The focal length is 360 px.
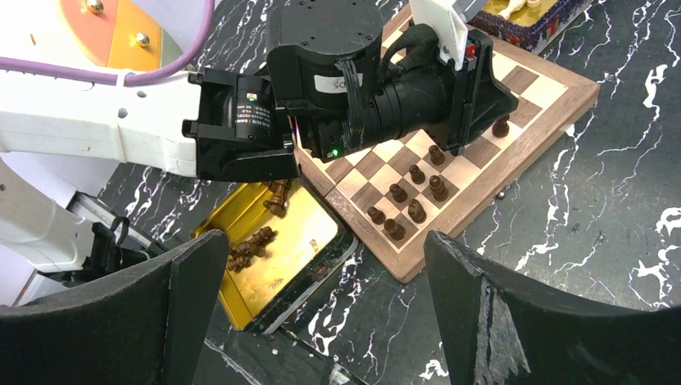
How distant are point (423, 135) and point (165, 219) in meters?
0.450

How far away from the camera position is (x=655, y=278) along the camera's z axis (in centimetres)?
29.9

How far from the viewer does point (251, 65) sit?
663 millimetres

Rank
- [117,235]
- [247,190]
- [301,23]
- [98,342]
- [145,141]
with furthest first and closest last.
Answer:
1. [117,235]
2. [247,190]
3. [145,141]
4. [301,23]
5. [98,342]

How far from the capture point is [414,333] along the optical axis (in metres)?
0.366

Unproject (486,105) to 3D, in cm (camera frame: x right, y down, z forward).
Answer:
(13.1, -7.8, 31.7)

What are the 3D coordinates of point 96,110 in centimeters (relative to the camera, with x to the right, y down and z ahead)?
(-15.9, -5.4, 23.1)

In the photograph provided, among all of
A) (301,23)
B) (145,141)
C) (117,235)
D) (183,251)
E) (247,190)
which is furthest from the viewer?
(117,235)

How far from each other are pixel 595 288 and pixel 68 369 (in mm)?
380

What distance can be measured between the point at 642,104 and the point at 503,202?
167mm

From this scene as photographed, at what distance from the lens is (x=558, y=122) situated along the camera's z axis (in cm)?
36.0

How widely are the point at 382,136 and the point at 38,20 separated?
0.529 m

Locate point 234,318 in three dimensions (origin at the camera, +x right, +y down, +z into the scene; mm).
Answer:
(-121, 145, 406)

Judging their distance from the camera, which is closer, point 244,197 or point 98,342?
point 98,342

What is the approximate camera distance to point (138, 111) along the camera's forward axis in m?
0.238

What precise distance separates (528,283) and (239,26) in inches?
30.89

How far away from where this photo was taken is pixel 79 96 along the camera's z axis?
232 millimetres

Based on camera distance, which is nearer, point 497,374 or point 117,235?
point 497,374

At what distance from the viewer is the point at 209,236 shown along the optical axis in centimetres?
13.5

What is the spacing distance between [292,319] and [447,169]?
10.02 inches

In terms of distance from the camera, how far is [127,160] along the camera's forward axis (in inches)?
10.29

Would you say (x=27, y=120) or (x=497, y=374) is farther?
(x=27, y=120)

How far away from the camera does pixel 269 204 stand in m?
0.496
